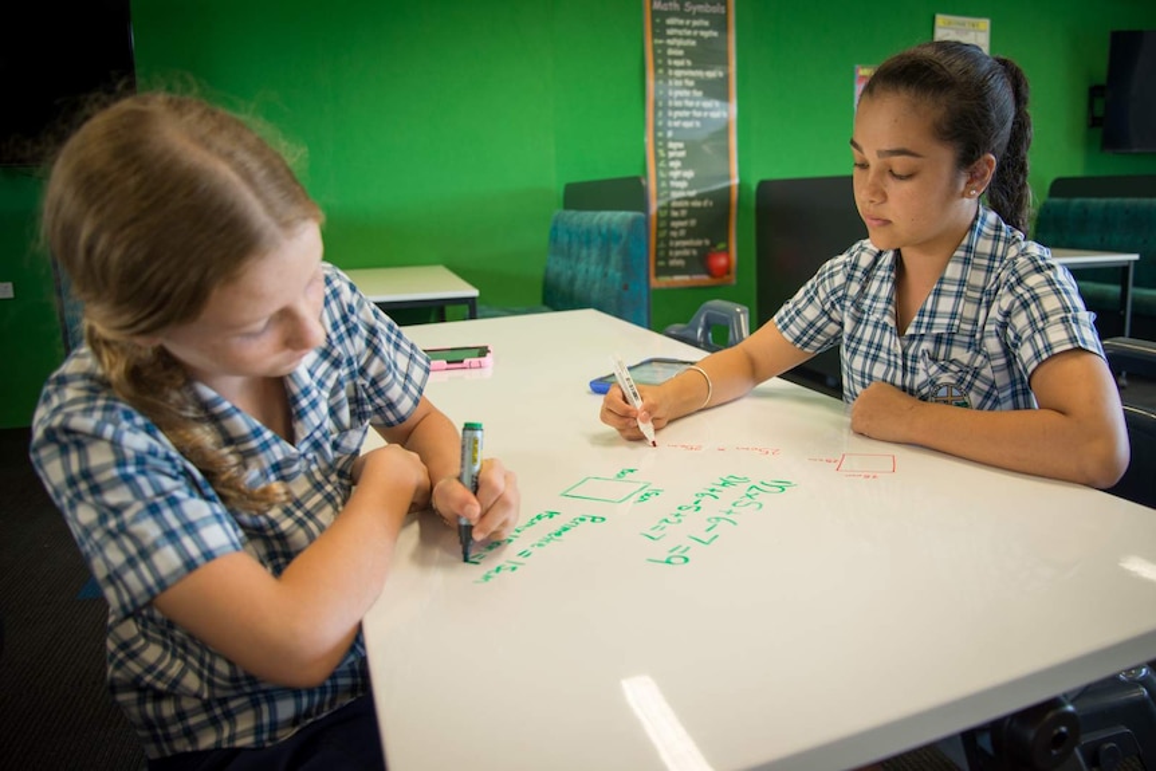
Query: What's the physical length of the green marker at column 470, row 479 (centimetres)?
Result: It's about 12.9 centimetres long.
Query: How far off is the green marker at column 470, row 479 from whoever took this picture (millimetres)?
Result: The green marker at column 470, row 479 sits about 1026 millimetres away.
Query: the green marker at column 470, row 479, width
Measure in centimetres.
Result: About 1.5 centimetres across.
